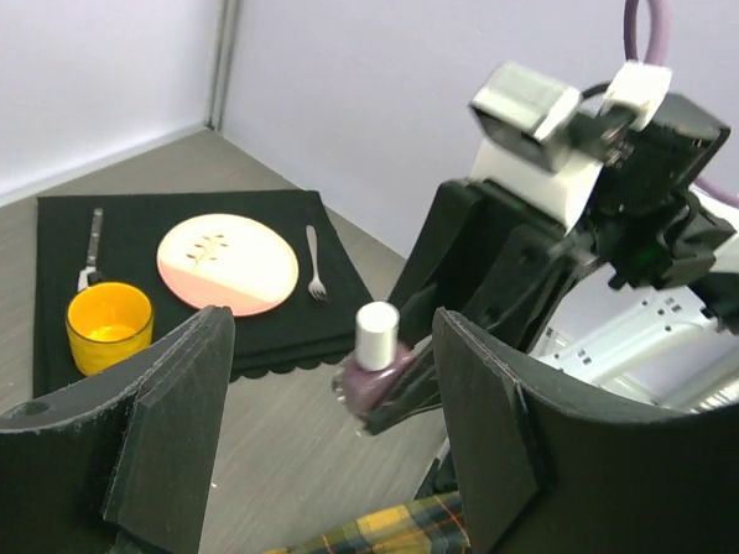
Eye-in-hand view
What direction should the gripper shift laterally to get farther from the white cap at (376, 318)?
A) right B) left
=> B) left
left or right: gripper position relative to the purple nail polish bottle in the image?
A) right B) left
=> B) left
